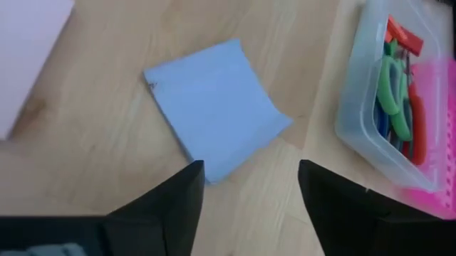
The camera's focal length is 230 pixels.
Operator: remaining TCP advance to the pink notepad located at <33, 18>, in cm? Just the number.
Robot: 1.9
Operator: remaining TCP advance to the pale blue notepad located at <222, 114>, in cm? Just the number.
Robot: 4.7
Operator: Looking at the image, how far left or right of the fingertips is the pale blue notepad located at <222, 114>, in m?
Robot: 0.015 to the left
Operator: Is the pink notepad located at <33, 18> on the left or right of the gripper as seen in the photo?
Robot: left
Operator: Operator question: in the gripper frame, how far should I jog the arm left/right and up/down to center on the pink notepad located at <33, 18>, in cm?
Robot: 9.9 to the left and 6.6 up
